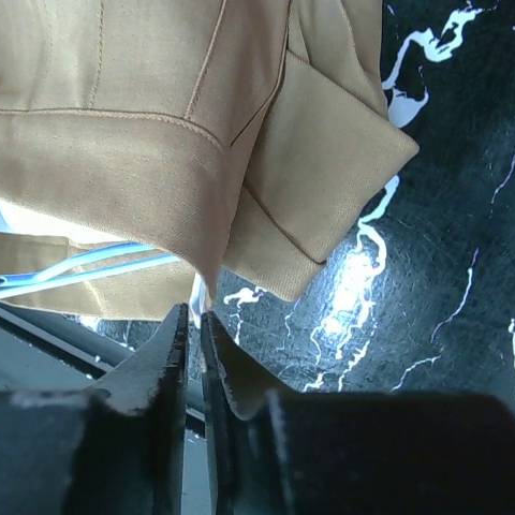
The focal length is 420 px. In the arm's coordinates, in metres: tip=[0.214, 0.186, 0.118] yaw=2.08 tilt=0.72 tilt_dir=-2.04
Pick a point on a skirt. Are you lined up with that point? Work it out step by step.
Skirt: at (117, 107)
Spot straight below the gripper: (246, 271)
Error right in the image ≈ -0.027 m
Error up in the image ≈ 0.071 m
Image right, in the arm's axes = (cos(yaw), sin(yaw)) = (cos(2.08), sin(2.08)) = (-0.487, 0.873)
Image up, in the arm's axes = (-sin(yaw), cos(yaw)) = (-0.873, -0.487)
Move = error right × image right + error up × image up = -0.027 × (-0.487, 0.873) + 0.071 × (-0.873, -0.487) = (-0.049, -0.058) m
Target = tip + move = (0.214, 0.186) + (-0.049, -0.058) = (0.165, 0.128) m
Length of the move = √((-0.049)² + (-0.058)²) = 0.076 m
Lined up (within 0.02 m)? 0.076 ≥ 0.02, so no
